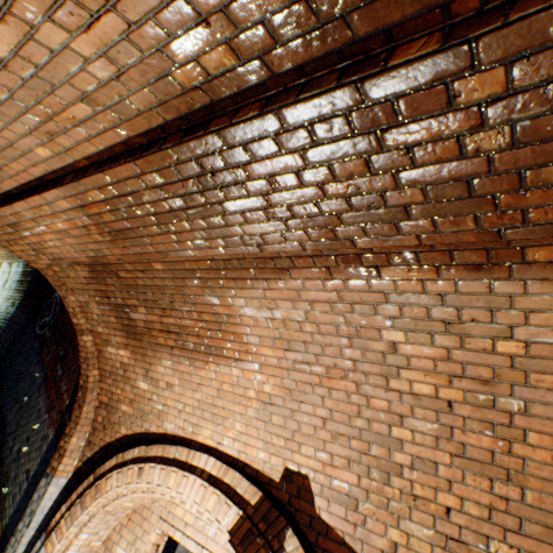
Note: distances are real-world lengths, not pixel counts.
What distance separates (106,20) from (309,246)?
4.10ft

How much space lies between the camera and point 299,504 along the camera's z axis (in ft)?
9.66

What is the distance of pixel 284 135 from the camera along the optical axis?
1466 mm

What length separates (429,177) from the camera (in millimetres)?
1391

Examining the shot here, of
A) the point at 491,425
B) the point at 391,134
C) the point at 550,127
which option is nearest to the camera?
the point at 550,127

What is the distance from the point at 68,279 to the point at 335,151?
4412mm

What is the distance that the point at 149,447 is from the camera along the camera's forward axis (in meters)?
4.03

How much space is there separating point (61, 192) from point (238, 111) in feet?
5.48

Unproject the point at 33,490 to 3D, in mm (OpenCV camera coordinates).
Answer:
(-3588, 3165, 5144)

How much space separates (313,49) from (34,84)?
4.11 ft

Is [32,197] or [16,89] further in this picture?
[32,197]

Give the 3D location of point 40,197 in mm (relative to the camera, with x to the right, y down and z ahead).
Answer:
(-1732, -564, 2769)

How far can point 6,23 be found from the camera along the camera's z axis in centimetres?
135

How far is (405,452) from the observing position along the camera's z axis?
97.4 inches

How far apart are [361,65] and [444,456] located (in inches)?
89.5

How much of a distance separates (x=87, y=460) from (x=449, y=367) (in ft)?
16.0

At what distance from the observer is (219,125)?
158 cm

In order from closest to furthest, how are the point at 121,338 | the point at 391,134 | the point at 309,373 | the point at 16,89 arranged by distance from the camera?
the point at 391,134, the point at 16,89, the point at 309,373, the point at 121,338

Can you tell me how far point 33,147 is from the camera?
2318mm

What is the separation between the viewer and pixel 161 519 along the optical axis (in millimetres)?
3889

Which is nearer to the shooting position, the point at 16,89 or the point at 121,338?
the point at 16,89

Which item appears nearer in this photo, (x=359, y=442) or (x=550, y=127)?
(x=550, y=127)

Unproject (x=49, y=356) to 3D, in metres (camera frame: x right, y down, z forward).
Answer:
(-4.45, 1.60, 7.10)
